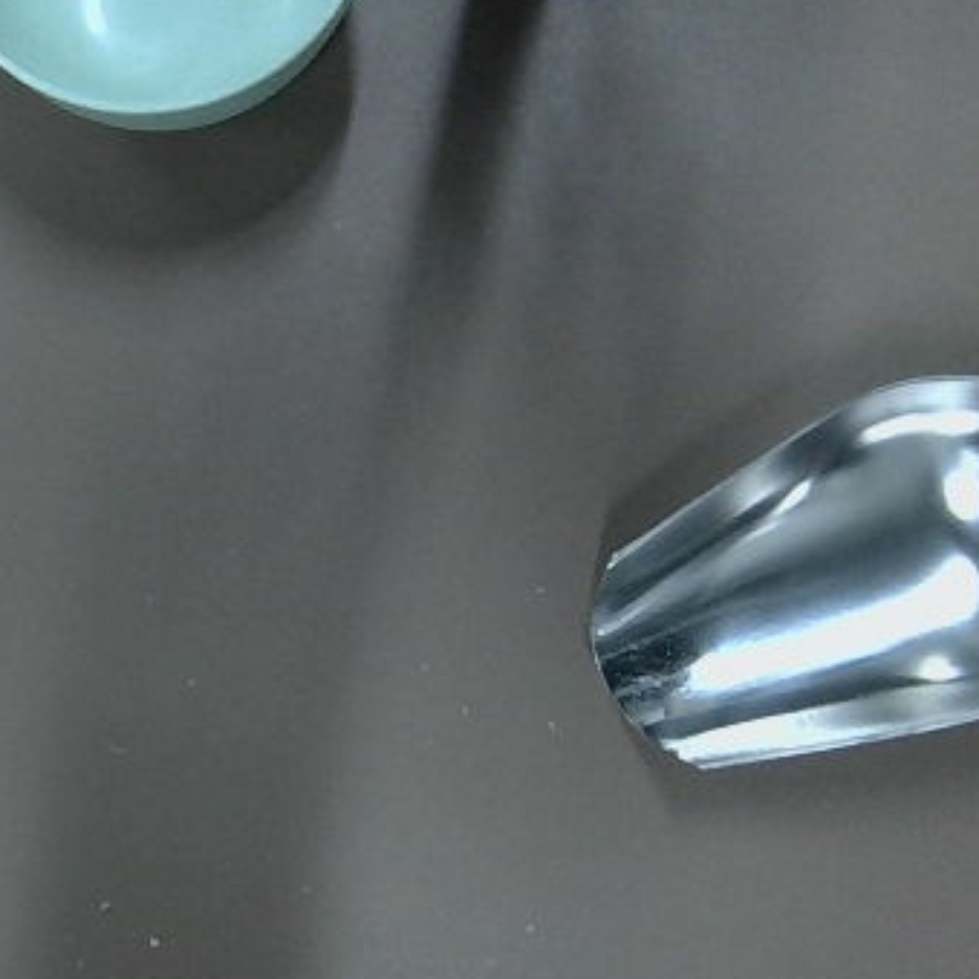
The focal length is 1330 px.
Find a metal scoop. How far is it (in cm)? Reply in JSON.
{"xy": [914, 567], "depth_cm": 38.6}
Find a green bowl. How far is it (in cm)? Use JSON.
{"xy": [151, 7], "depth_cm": 44.2}
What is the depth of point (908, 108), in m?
0.425
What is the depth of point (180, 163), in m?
0.445
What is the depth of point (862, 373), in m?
0.420
